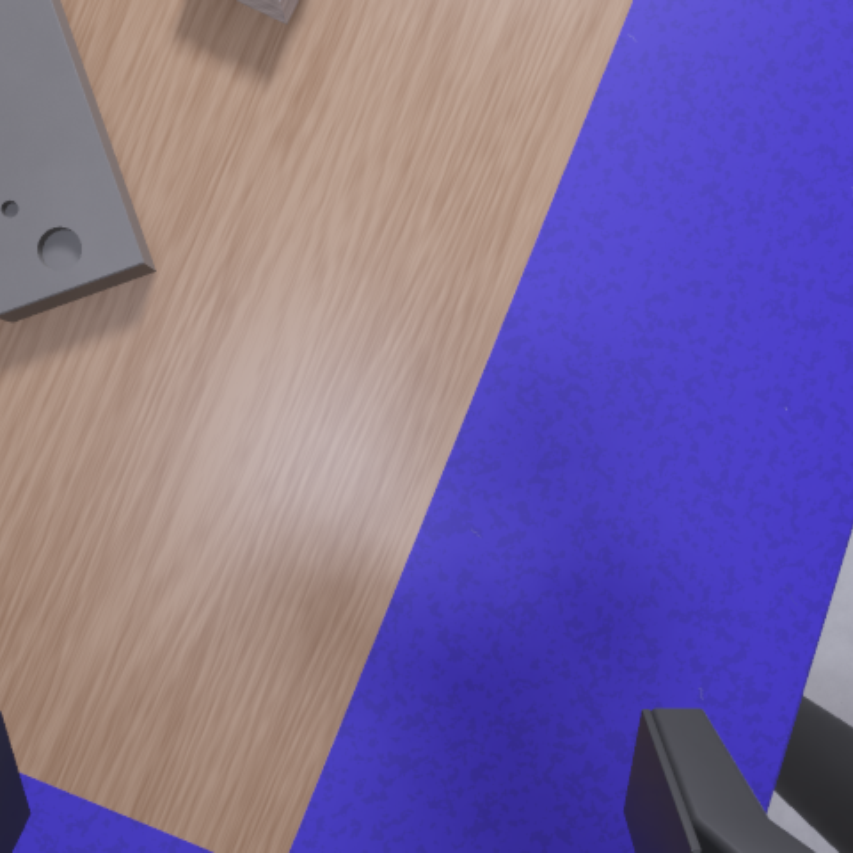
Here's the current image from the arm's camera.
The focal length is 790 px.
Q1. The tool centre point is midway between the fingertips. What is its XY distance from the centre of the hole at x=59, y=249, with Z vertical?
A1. 16.4 cm

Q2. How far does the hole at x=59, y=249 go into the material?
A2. 0.4 cm

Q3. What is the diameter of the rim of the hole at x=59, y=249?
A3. 1.6 cm

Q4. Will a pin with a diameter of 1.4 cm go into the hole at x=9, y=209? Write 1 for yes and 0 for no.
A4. 0

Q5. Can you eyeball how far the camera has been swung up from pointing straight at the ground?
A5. 2°

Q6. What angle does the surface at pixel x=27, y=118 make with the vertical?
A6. 90°

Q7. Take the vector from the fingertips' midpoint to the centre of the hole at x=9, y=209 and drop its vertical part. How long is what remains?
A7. 18.7 cm

